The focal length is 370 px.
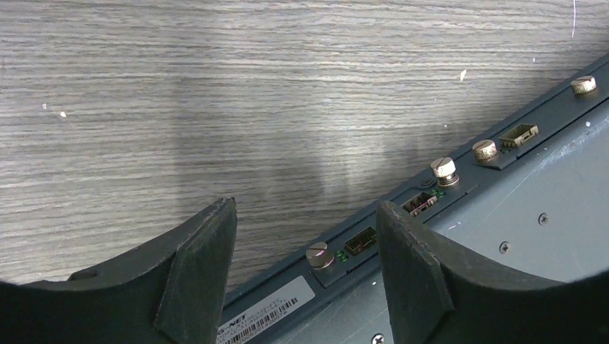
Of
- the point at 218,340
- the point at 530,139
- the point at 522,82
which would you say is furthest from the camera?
the point at 522,82

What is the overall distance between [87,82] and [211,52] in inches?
1.92

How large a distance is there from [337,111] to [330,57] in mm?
25

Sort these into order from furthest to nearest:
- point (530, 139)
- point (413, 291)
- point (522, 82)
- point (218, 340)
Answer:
point (522, 82)
point (530, 139)
point (218, 340)
point (413, 291)

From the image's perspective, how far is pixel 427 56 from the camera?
183 mm

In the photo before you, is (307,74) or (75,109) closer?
(75,109)

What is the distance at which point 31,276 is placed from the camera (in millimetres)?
147

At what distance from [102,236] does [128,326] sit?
0.339 ft

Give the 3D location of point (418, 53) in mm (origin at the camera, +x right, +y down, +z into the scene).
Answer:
(57, -59, 181)

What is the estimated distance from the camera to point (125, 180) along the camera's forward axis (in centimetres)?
15.2

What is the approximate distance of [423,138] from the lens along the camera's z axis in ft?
0.62

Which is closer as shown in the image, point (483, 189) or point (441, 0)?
point (483, 189)

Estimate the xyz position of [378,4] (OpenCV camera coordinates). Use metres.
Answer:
(0.035, -0.079, 0.171)

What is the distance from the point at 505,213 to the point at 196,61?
0.475 feet

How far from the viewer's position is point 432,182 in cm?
16.8

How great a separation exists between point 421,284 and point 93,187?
0.13 meters

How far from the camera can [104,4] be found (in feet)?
0.46

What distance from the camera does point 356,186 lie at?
182mm

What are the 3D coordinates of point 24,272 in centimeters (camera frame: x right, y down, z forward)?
(-11.0, 3.9, 14.6)

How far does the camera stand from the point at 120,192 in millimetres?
152

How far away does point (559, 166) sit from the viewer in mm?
160

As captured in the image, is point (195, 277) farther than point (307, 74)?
No

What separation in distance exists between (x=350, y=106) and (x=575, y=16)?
14.9 cm
